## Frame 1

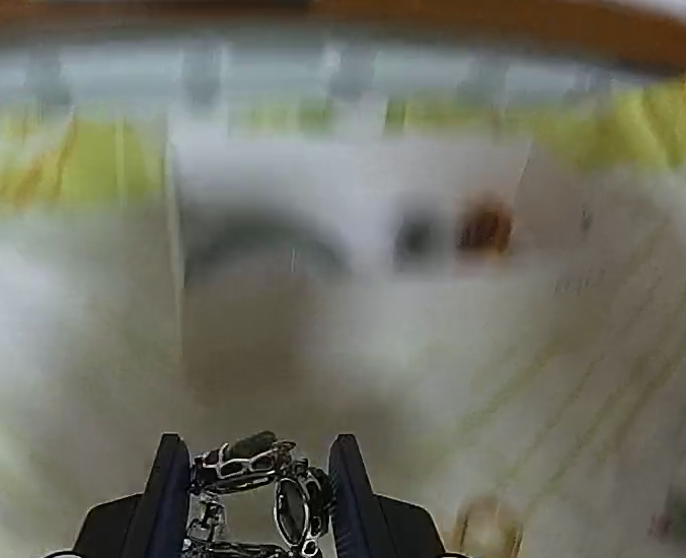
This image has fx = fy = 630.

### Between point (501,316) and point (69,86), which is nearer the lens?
point (501,316)

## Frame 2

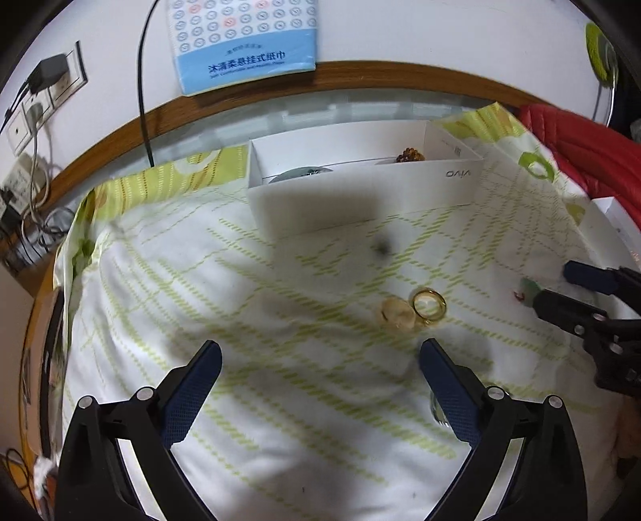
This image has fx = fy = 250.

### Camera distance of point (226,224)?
~19.2 cm

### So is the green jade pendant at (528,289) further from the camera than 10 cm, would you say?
yes

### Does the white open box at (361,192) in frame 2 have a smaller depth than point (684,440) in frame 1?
yes

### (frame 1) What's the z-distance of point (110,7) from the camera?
~28.7 cm

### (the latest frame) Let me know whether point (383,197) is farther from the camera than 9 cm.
yes

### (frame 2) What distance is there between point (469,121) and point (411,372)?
~35.7 cm

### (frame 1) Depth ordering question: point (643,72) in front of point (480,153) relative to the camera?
no

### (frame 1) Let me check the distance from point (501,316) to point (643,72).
~28.1 cm

